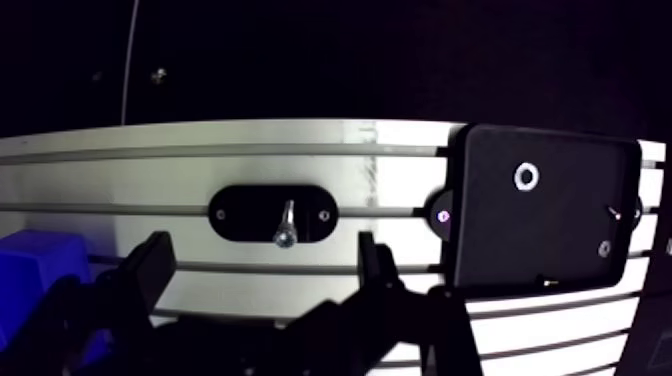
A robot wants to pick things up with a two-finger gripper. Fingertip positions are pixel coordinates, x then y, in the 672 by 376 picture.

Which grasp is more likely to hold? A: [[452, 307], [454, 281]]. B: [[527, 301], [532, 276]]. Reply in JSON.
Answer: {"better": "B", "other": "slips"}

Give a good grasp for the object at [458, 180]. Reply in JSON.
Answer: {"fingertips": [[539, 301], [545, 269]]}

